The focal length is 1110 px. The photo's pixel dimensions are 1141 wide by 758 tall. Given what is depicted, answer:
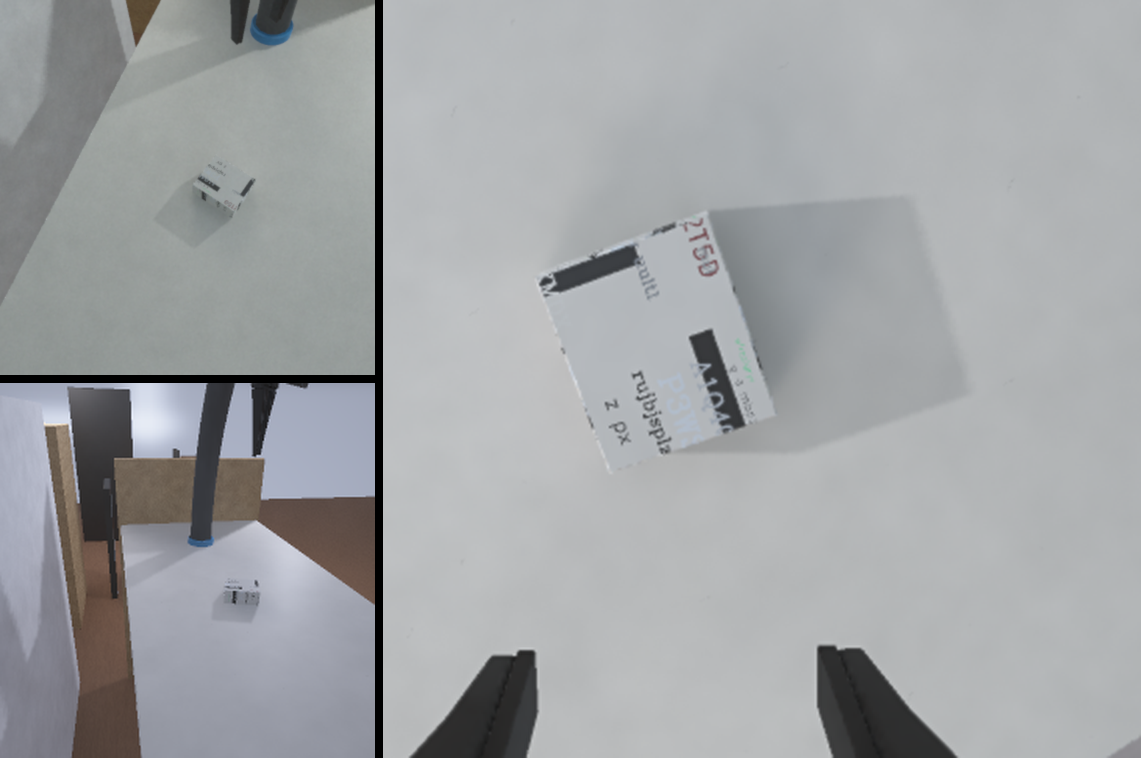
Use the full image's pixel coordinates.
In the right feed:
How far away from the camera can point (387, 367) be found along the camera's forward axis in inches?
17.50

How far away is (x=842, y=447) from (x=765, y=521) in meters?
0.045

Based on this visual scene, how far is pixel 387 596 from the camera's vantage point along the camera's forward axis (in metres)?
0.462

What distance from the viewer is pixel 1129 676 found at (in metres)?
0.493

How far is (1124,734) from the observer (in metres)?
0.498

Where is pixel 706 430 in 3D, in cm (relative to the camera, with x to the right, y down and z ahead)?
(-2.2, 2.0, 42.5)

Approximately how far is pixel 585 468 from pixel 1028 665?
0.686ft

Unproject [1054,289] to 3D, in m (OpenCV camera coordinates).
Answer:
(0.116, -0.035, 0.460)

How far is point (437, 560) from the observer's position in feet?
1.511

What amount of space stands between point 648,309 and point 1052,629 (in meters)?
0.225

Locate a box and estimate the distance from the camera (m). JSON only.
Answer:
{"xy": [656, 343], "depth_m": 0.417}

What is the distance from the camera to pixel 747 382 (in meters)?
0.423

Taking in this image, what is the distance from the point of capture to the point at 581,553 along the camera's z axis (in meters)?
0.465

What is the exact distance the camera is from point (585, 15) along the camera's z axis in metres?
0.427
